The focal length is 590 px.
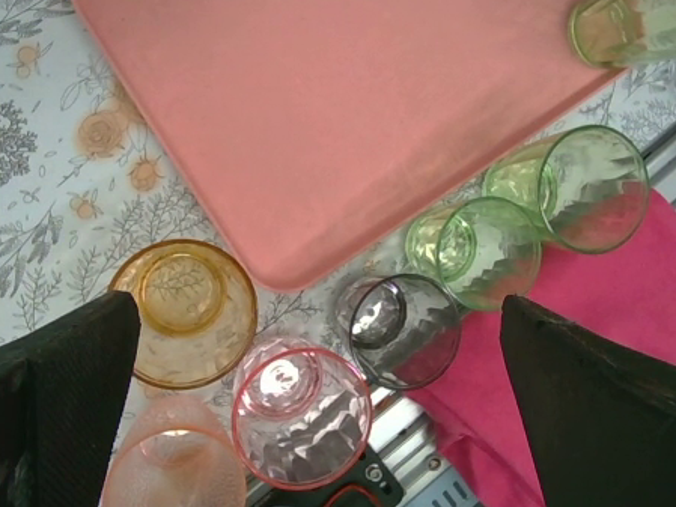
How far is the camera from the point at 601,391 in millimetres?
98

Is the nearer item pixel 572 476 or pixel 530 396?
pixel 572 476

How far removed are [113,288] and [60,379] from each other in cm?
22.0

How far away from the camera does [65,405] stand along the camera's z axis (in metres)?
0.106

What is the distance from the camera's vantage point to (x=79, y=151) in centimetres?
38.1

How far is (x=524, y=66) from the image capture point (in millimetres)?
459

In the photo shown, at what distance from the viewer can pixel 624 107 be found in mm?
490

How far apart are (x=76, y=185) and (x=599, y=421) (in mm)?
364

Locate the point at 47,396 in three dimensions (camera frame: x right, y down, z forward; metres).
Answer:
(-0.050, 0.024, 0.099)

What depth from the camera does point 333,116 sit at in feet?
1.384

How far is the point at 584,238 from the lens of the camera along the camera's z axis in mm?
406

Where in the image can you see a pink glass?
(300,412)

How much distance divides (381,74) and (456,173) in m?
0.094

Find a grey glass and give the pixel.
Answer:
(401, 328)

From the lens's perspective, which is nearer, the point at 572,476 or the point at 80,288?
the point at 572,476

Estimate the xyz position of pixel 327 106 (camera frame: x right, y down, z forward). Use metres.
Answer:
(-0.008, -0.106, 0.420)

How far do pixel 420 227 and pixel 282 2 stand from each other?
18.7 centimetres

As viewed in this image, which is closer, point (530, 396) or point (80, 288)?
point (530, 396)

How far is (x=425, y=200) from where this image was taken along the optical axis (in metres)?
0.442
